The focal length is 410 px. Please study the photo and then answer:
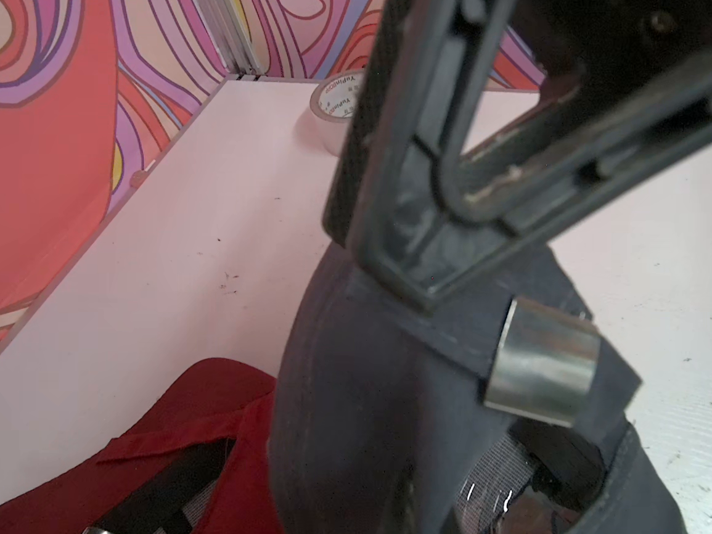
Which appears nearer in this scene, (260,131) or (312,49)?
(260,131)

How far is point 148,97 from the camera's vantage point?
57.6cm

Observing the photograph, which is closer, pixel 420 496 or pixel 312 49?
pixel 420 496

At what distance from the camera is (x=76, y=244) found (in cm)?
51.5

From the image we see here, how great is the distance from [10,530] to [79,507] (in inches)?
1.19

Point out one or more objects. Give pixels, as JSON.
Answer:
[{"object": "dark cap", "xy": [372, 410]}, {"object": "tape roll", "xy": [332, 112]}]

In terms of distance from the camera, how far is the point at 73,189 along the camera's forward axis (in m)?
0.509

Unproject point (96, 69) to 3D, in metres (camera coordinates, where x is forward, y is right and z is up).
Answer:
(0.517, -0.288, 0.210)

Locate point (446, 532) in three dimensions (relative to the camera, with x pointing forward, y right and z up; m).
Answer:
(0.072, 0.016, -0.044)

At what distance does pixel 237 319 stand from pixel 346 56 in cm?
42.9

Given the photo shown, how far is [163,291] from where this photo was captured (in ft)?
1.400

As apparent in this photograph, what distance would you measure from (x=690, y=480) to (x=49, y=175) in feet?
2.043

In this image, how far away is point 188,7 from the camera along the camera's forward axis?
614 mm

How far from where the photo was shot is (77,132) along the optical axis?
1.660 feet

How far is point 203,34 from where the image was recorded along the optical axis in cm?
64.5

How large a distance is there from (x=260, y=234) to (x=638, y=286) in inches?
13.79

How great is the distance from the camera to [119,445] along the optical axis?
331 millimetres

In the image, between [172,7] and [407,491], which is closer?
[407,491]
